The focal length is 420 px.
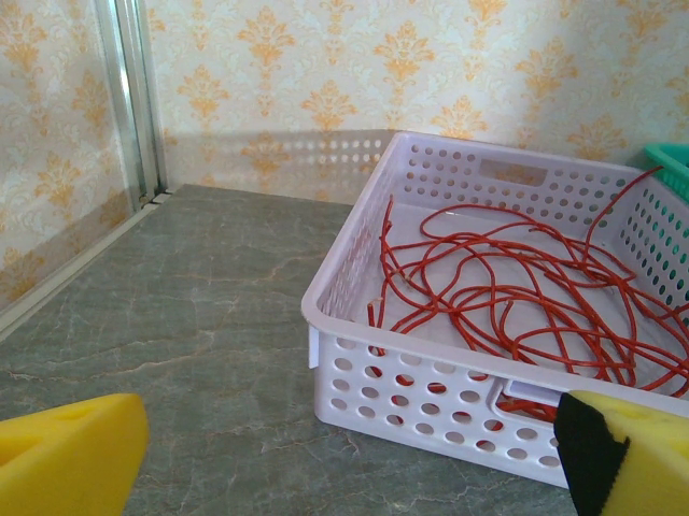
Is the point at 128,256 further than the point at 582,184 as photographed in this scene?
No

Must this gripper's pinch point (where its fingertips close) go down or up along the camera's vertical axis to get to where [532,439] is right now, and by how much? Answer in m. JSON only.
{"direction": "down", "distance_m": 0.045}

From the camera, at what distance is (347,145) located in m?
0.48

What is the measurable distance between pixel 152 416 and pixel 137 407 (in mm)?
154

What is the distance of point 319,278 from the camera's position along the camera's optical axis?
208mm

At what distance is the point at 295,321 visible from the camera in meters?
0.30

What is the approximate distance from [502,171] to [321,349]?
335 mm

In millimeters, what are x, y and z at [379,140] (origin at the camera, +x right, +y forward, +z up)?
(45, 471, 132)

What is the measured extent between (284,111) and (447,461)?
0.39 metres

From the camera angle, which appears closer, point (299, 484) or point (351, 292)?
point (299, 484)

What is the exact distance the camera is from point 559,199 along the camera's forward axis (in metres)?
0.44

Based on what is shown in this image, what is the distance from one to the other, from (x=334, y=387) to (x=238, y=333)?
0.10 metres

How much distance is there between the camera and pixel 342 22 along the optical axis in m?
0.42

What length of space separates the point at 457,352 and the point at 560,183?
1.124 feet

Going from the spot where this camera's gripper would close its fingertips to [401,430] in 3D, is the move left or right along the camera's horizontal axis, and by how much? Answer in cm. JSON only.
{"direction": "right", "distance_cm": 3.0}

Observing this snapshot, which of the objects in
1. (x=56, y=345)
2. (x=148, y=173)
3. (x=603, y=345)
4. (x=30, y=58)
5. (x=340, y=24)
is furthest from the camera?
(x=148, y=173)

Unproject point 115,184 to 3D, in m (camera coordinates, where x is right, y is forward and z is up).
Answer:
(-0.257, 0.484, 0.086)

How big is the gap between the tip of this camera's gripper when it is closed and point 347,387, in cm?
11.5

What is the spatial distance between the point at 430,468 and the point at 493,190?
322 millimetres

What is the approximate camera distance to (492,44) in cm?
41.2

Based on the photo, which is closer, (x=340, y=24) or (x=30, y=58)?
(x=30, y=58)

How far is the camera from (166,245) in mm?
375

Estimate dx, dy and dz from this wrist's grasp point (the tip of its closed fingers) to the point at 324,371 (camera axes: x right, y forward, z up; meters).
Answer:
(-0.008, 0.108, -0.019)

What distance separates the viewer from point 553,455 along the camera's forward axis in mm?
189

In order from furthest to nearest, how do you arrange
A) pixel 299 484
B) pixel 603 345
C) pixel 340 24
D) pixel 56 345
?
1. pixel 340 24
2. pixel 603 345
3. pixel 56 345
4. pixel 299 484

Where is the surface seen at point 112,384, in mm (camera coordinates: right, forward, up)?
(-131, 242, -72)

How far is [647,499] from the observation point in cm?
6.5
